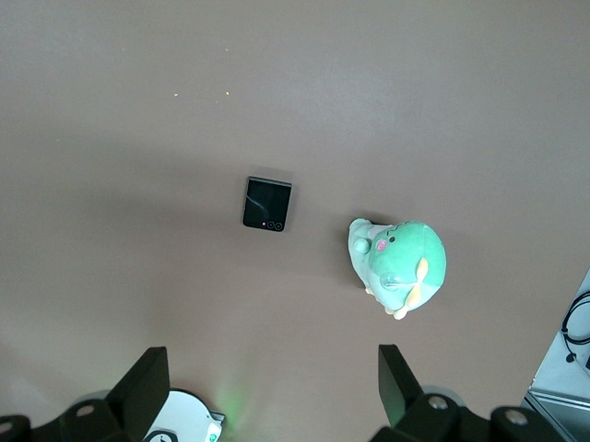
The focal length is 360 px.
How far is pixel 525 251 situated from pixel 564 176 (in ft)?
0.468

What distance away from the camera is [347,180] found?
59.4 centimetres

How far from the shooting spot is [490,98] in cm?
56.5

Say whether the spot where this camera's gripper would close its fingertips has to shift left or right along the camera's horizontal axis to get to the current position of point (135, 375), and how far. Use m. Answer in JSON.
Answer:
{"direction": "left", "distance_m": 0.046}

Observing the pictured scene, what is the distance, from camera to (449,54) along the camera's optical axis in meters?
0.547

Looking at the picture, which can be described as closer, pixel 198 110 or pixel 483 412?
pixel 198 110

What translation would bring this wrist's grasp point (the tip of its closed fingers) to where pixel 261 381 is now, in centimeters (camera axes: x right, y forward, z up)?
(-5.9, 52.8, -25.1)

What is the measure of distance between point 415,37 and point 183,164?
1.353ft

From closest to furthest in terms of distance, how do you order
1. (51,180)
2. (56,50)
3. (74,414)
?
(74,414) < (56,50) < (51,180)

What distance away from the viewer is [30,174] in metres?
0.579

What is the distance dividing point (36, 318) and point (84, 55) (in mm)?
469

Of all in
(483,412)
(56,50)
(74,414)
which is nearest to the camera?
(74,414)

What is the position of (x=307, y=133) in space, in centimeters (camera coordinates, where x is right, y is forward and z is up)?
(1.6, 57.4, 14.2)

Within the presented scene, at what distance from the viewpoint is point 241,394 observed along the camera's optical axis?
0.699 metres

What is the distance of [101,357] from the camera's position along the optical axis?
2.199 feet

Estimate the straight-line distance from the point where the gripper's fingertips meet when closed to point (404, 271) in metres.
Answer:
0.322

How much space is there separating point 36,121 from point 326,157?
46.4cm

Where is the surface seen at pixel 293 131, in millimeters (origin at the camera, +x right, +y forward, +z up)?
(-6, 572, 146)

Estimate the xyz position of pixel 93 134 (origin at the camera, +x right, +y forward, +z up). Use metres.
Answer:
(-0.325, 0.565, 0.140)

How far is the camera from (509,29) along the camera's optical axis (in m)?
0.540

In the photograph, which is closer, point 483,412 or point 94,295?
point 94,295

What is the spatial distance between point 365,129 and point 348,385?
0.487 m

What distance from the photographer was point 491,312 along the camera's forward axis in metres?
0.664

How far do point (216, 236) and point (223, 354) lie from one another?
23.6 centimetres

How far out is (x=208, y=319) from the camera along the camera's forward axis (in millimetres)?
654

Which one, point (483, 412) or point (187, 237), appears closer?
point (187, 237)

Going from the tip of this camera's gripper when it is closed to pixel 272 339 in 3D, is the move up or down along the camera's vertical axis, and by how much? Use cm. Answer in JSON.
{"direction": "down", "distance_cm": 16.0}
